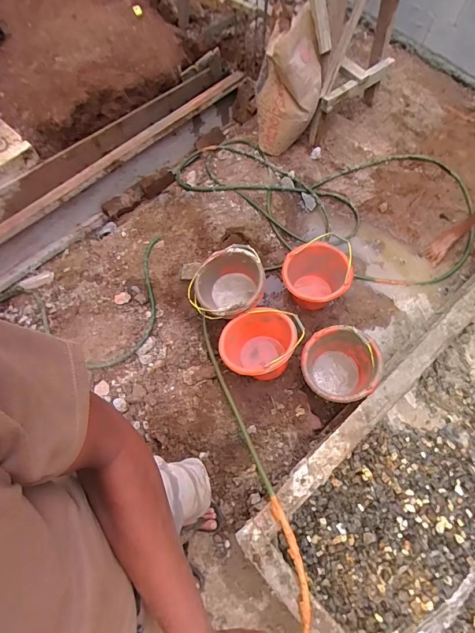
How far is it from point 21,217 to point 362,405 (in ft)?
6.569

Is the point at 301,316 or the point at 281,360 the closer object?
the point at 281,360

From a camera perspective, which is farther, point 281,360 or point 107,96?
point 107,96

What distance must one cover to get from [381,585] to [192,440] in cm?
76.8

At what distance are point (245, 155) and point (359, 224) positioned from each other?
0.805 meters

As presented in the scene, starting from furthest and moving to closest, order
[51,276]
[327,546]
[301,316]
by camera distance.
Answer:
[51,276]
[301,316]
[327,546]

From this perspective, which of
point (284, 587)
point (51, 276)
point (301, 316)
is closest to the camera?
point (284, 587)

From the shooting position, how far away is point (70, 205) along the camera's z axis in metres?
2.119

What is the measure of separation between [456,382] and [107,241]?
183.9 cm

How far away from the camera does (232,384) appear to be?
4.777 ft

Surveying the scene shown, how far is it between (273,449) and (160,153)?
6.272 feet

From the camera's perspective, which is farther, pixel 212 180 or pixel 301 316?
pixel 212 180

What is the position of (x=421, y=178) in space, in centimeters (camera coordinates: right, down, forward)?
(106.7, -79.9, 200.8)

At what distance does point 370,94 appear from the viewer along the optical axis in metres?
2.148

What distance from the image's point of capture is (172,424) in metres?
1.400

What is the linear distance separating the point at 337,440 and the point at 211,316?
0.691 meters

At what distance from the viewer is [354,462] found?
1.193 metres

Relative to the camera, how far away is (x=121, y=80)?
2.115m

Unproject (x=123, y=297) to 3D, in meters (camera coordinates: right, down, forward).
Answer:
(-0.579, -0.098, 1.759)

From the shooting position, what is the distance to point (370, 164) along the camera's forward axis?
2.025 meters

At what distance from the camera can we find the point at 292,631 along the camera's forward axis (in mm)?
1092

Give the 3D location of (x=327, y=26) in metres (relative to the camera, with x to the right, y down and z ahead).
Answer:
(0.411, -1.326, 1.585)

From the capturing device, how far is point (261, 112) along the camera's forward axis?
1905 mm
